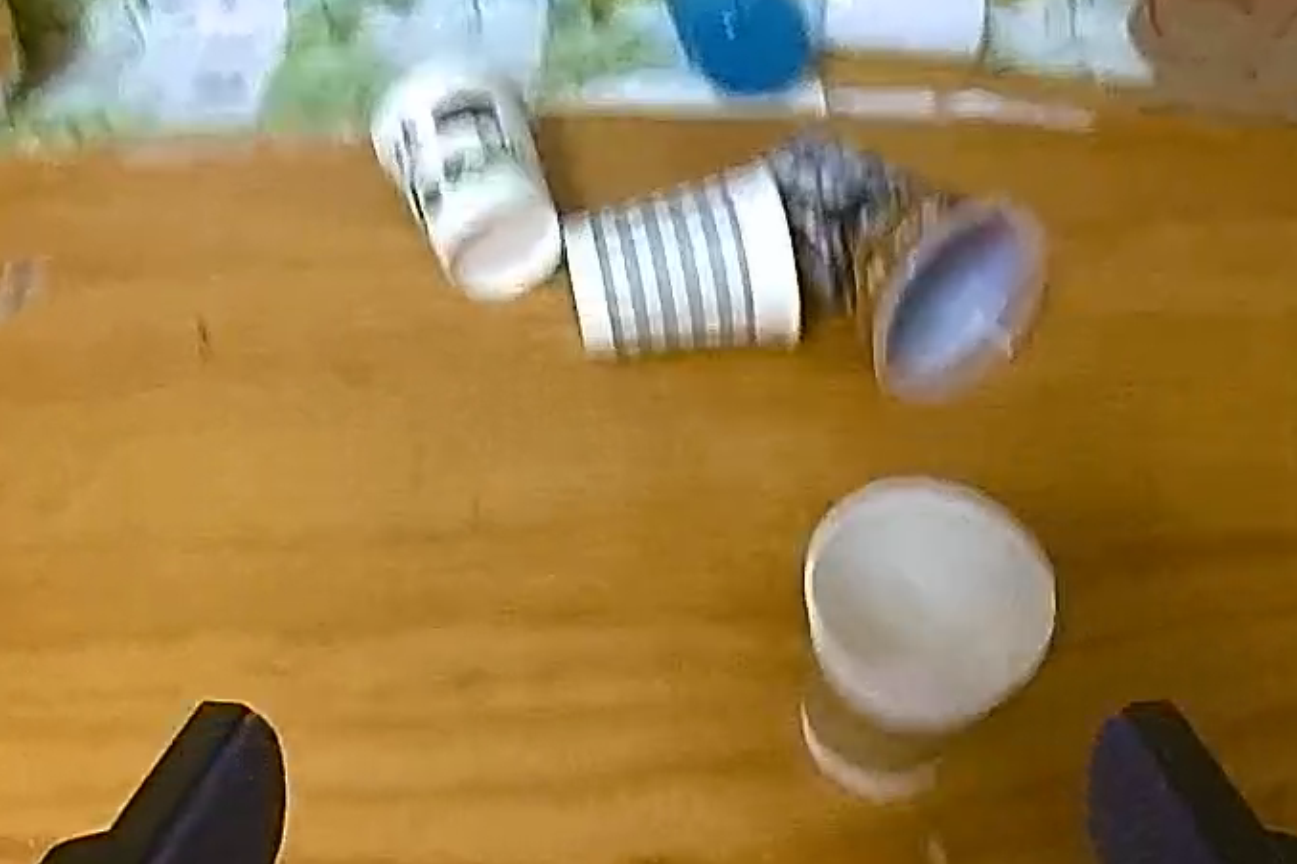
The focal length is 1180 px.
Input: If a robot misplaced the striped cup near (x=682, y=261) onto the white printed cup near (x=466, y=181)'s location, which direction in the image fixes it, left or right?
Output: right
Input: If the robot finishes with the white printed cup near (x=466, y=181) and moves on to the striped cup near (x=682, y=261), is its sideways motion in the image to the left or right?
Output: right
